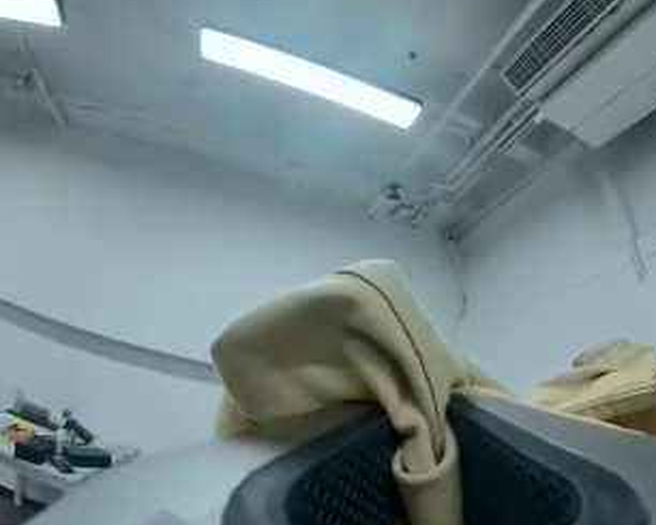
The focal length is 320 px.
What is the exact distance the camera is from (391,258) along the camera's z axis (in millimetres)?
2976

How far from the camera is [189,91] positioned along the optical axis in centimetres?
241.8

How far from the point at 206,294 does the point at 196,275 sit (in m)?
0.172

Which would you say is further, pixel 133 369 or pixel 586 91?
pixel 133 369

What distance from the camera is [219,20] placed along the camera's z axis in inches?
73.57

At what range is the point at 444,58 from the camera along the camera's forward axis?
5.875ft

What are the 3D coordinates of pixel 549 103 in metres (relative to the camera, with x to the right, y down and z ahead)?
(1.124, -0.846, 1.316)

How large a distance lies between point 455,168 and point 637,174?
1.310 metres

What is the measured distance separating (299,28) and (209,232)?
1664mm

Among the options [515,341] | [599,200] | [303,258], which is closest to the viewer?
[599,200]

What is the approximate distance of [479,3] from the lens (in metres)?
1.400

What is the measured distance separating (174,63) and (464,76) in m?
2.112

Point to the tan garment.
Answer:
(423, 474)

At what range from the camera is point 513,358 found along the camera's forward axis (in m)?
2.110

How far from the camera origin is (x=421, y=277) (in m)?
2.979

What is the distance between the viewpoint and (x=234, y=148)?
2.598m

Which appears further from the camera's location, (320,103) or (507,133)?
(320,103)

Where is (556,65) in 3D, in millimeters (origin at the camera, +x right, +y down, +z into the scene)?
(1048, -967, 1139)
